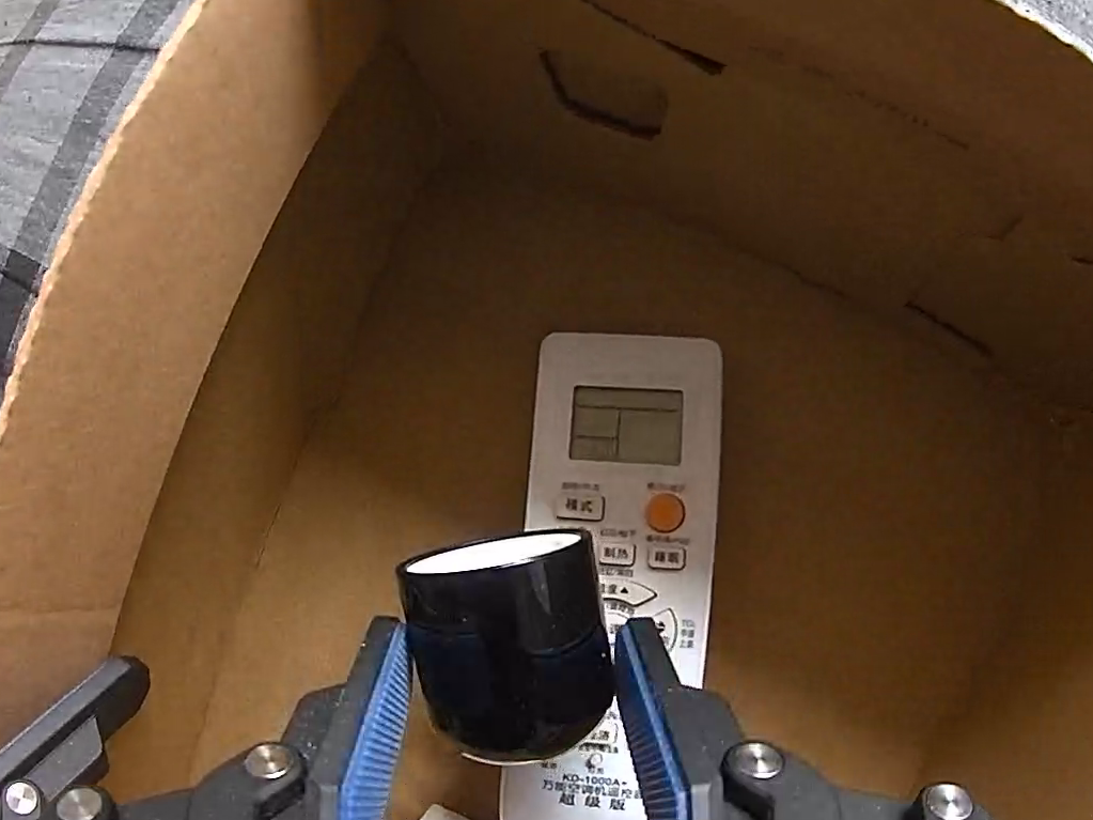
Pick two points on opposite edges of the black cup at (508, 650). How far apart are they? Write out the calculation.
True span ≈ 3.6 cm
Edge pixels: (415, 668), (607, 633)
Span in the image = √((607 − 415)² + (668 − 633)²) = 195 px
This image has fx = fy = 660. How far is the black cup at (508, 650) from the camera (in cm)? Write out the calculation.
Distance = focal length × true span ÷ span in the image = 660 × 3.6 ÷ 195 = 12.2 cm
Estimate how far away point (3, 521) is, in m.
0.093
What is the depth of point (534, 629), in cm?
11.1
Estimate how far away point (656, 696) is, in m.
0.097
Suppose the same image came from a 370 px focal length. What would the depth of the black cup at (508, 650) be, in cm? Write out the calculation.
Distance = focal length × true span ÷ span in the image = 370 × 3.6 ÷ 195 = 6.8 cm
